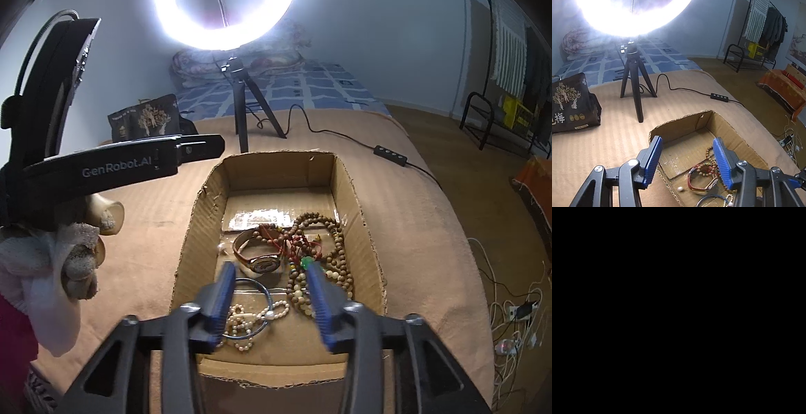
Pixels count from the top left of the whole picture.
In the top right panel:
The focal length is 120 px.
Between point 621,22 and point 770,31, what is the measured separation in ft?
7.41

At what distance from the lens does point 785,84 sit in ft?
3.36

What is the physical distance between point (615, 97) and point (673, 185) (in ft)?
1.06

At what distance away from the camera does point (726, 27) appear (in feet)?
5.34

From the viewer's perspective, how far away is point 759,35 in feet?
4.79

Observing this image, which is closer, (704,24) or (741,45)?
(704,24)

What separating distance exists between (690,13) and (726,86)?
1100 mm

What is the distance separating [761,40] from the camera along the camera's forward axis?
166.7 cm

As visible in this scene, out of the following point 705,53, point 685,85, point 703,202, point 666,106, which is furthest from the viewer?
point 705,53

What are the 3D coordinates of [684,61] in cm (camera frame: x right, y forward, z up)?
(3.1, 73.1, 26.5)

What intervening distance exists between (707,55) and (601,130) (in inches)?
77.72

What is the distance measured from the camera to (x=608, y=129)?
0.891ft

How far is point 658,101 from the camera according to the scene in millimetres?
386

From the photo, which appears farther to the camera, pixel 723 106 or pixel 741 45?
pixel 741 45

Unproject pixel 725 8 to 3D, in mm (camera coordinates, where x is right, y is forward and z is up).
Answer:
(705, 1377, 1530)

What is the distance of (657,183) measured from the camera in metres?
0.19

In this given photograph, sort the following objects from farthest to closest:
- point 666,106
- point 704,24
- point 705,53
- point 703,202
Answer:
point 705,53 > point 704,24 > point 666,106 > point 703,202

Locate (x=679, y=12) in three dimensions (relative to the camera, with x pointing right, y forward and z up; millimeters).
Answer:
(-3, 210, 197)

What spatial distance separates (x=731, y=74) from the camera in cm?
154.9

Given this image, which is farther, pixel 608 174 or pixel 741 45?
pixel 741 45

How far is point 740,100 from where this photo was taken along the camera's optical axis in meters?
1.08

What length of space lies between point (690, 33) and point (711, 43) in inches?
17.21

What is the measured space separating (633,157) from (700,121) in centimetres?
17.7
